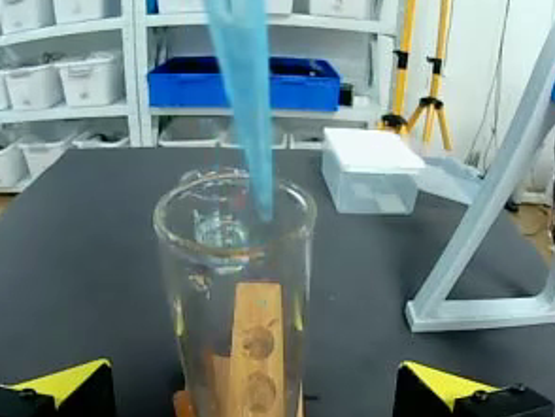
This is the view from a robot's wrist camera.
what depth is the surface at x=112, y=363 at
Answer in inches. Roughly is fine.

Around 10 inches

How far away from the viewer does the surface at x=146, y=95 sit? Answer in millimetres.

Around 1699 millimetres

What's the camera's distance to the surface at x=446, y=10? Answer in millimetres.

Around 1604 millimetres

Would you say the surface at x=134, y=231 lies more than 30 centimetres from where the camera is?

Yes

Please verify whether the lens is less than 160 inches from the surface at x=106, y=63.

Yes

